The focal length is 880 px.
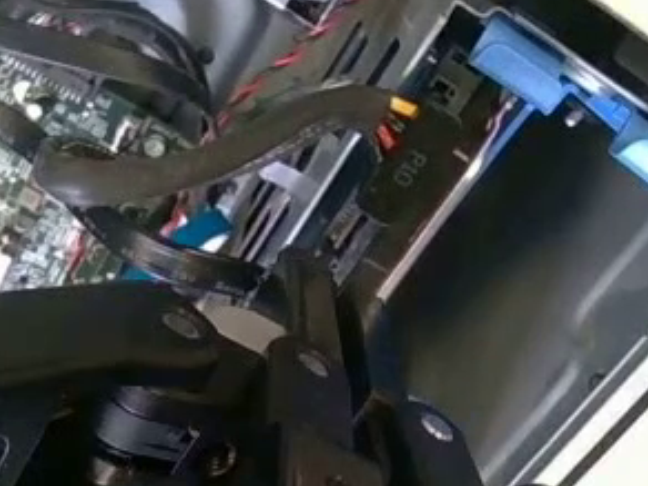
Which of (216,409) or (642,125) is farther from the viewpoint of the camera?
(642,125)

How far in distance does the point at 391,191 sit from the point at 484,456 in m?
0.074

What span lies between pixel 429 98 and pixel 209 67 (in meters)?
0.157

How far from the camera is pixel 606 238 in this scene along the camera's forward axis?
214 mm

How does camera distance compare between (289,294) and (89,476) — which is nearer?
(89,476)

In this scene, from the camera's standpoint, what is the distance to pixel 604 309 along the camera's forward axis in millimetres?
198

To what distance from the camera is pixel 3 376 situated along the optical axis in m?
0.086

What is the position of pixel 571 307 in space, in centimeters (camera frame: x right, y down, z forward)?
(5.9, 1.6, 21.1)

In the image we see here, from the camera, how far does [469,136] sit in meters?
0.169

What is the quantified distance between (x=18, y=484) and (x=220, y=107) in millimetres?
219

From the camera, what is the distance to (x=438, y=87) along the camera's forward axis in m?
0.165

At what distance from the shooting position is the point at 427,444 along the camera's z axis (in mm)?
120

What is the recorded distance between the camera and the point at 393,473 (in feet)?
0.385

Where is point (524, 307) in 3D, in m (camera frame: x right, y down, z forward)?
(0.052, 0.017, 0.231)

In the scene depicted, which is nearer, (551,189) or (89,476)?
(89,476)

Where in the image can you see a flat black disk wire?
[227, 154]

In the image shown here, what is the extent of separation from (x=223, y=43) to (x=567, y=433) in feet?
0.594

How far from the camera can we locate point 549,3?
158 millimetres
